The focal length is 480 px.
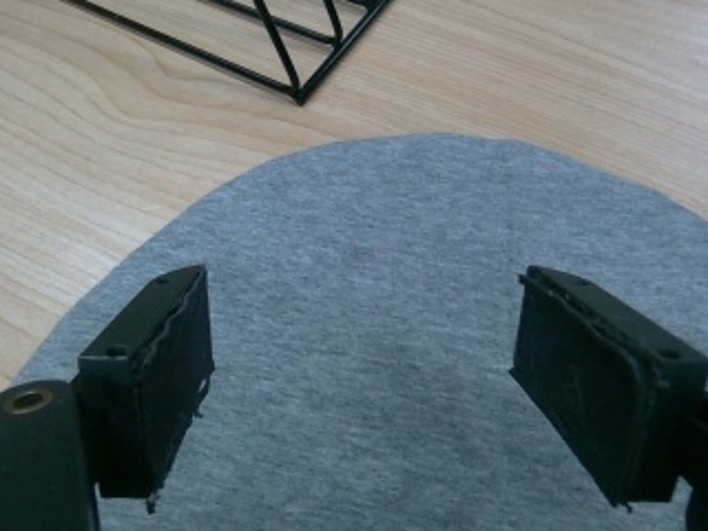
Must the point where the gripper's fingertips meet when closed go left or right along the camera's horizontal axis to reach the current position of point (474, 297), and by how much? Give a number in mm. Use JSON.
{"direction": "right", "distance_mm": 35}

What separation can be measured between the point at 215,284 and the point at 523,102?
0.137m

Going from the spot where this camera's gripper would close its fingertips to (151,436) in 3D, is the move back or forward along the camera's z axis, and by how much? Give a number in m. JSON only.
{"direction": "back", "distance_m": 0.046}

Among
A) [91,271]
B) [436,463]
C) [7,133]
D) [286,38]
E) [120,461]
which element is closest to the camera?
[120,461]

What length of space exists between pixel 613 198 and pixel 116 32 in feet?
0.682

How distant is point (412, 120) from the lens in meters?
0.184

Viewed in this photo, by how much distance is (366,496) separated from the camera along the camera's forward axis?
120mm

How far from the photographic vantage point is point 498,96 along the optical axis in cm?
19.3

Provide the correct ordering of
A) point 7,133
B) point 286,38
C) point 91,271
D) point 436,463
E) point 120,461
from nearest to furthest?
point 120,461
point 436,463
point 91,271
point 7,133
point 286,38

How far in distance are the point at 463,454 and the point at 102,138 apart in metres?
0.163

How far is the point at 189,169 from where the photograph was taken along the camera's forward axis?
0.554 ft

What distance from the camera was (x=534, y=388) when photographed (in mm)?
96

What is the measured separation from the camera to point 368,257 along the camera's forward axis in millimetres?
151

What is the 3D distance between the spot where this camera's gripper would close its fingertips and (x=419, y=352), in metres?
0.035

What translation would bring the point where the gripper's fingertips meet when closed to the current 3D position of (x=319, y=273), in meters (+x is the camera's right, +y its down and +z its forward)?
(-0.012, -0.004, 0.035)

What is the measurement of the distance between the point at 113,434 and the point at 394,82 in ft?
0.555

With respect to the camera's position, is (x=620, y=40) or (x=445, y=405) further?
(x=620, y=40)

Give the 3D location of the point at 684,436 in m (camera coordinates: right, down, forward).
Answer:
(0.045, 0.023, 0.068)

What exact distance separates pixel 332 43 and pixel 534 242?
0.383 ft

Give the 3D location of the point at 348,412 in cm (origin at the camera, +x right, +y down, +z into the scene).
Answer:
(-0.2, 3.9, 12.9)

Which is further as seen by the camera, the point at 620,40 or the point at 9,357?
the point at 620,40

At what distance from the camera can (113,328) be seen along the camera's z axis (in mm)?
70

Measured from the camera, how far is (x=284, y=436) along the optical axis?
0.410 feet

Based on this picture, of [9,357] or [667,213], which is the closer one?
[9,357]

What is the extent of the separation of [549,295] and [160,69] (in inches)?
6.91

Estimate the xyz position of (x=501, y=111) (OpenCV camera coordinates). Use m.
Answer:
(0.056, -0.059, 0.189)

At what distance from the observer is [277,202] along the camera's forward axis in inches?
6.22
